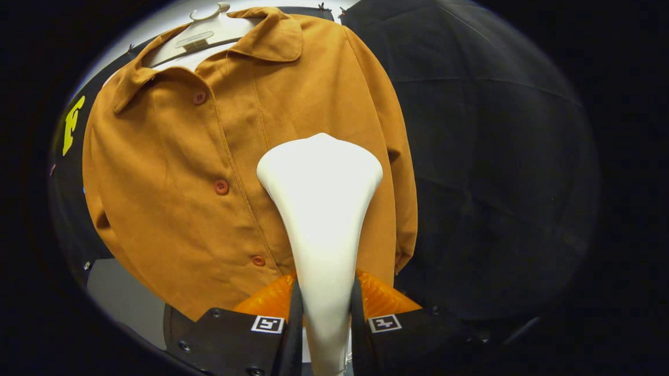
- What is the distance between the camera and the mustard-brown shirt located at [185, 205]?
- 0.142 m or so.
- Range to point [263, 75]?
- Maybe 0.144 m.
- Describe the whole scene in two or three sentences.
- A gripper holds a smooth white object with a wide, flared top. Behind it, an orange-brown collared garment with buttons hangs on a pale hanger. Black material covers much of the background, and the view is rounded with dark corners.
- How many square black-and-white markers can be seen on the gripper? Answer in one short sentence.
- There are two square markers on the gripper.
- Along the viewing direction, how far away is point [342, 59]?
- Its depth is about 0.172 m.
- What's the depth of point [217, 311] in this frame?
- Point [217, 311] sits about 0.058 m away.
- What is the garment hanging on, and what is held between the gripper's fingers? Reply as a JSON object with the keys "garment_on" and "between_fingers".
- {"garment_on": "pale hanger", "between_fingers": "smooth white object with a flared top"}
